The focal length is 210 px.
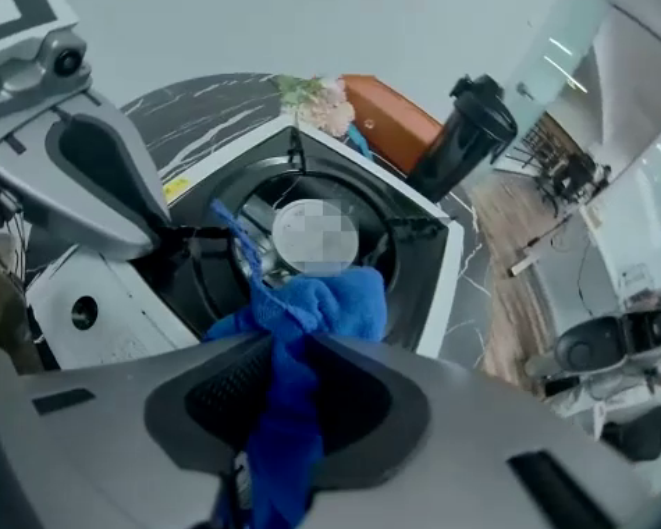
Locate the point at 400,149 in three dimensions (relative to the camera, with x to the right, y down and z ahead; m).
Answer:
(0.140, -0.214, 0.364)

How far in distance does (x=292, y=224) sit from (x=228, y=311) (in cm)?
8.0

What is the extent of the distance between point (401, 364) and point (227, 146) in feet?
0.715

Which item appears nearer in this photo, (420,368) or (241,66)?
(420,368)

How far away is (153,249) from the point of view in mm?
97

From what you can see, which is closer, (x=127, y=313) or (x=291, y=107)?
(x=127, y=313)

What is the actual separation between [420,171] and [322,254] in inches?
10.25

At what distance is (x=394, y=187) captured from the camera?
21.7 centimetres

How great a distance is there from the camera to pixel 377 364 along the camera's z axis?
0.081 meters

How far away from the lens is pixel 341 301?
11.7 cm

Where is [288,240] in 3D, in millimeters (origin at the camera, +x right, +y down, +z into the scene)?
(-31, -18, 153)

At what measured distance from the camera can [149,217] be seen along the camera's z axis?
0.320 ft

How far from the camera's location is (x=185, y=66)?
11.71 inches

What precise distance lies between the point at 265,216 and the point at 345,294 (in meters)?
0.089

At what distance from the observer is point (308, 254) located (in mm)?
156

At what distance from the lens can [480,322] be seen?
29.9 centimetres

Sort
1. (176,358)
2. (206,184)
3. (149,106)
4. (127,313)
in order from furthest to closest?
(149,106) → (206,184) → (127,313) → (176,358)

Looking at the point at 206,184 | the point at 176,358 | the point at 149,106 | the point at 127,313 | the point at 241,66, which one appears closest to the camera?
the point at 176,358

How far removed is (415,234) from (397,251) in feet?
0.113

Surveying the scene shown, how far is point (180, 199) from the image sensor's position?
0.440ft

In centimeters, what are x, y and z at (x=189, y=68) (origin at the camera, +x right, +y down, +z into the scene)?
(-33.5, -48.1, 30.9)

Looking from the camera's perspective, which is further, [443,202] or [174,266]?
[443,202]

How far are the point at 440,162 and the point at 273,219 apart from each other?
272 mm
